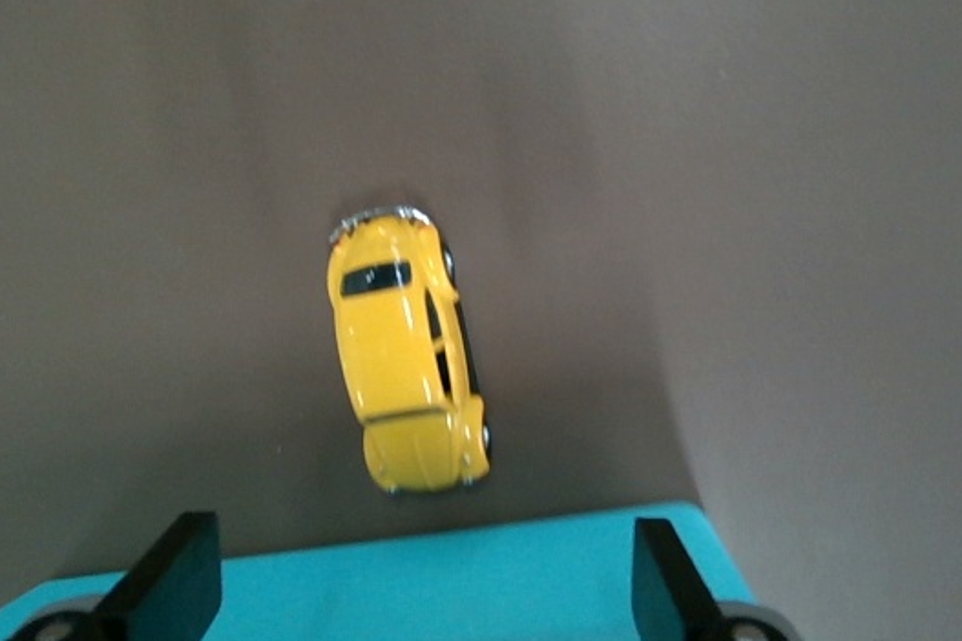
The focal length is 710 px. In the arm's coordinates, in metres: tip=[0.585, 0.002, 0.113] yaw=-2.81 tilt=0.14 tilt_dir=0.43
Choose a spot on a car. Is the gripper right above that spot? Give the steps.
Car: at (406, 357)
Where the gripper would land: (489, 390)
Offset right in the picture ≈ -0.024 m
Offset up in the picture ≈ 0.021 m
Picture right, in the arm's axes = (cos(yaw), sin(yaw)) = (cos(-2.81), sin(-2.81)) = (-0.946, -0.326)
Picture up, in the arm's axes = (-sin(yaw), cos(yaw)) = (0.326, -0.946)
Move = offset right × picture right + offset up × picture up = -0.024 × (-0.946, -0.326) + 0.021 × (0.326, -0.946) = (0.030, -0.012) m
Goal = tip + move = (0.585, 0.002) + (0.030, -0.012) = (0.615, -0.010) m
Length of the move = √(0.030² + (-0.012)²) = 0.032 m
Lined up (within 0.02 m)? 0.032 ≥ 0.02, so no
